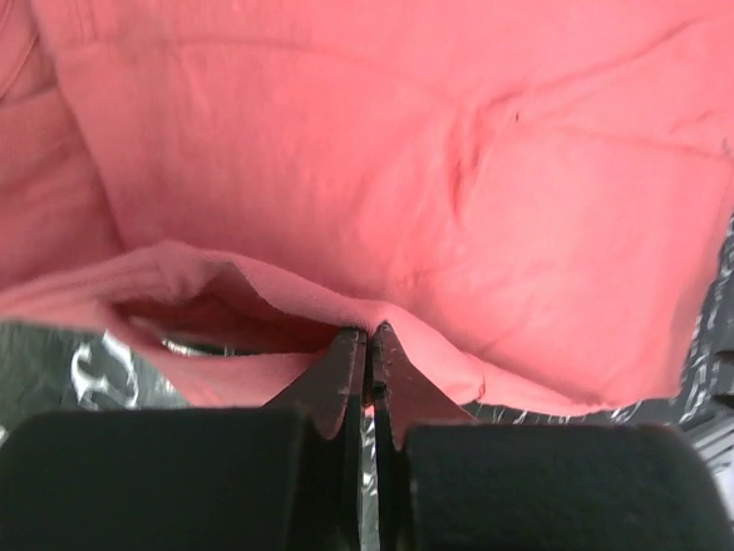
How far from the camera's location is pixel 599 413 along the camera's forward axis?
45.7 cm

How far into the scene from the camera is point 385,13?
0.24 meters

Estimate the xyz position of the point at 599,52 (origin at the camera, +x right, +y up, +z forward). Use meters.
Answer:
(0.161, 0.155, 0.331)

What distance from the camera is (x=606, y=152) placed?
0.36 meters

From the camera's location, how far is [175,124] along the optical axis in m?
0.21

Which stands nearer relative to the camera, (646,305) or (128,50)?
(128,50)

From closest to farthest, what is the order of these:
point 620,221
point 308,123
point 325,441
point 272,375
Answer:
point 325,441, point 272,375, point 308,123, point 620,221

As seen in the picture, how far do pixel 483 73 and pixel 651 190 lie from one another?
225 millimetres

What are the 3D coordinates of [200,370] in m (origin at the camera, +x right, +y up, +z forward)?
(-0.063, -0.036, 0.186)

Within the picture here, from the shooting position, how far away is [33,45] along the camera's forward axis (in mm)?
176

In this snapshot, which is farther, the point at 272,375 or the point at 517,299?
the point at 517,299

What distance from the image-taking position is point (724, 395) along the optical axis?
0.48 metres

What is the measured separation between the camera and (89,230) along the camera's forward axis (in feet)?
0.65

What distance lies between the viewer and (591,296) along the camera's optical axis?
405mm

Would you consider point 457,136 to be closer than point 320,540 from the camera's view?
No

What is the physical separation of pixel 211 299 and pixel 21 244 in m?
0.07

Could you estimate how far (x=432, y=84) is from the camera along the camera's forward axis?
26.6cm

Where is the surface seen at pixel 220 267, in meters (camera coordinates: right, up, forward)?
(-0.054, 0.003, 0.180)

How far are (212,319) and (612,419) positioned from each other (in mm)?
437

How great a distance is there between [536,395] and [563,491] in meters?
0.36

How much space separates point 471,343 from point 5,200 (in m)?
0.27

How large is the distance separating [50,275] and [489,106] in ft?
0.79

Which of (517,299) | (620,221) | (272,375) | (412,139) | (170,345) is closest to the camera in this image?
(272,375)
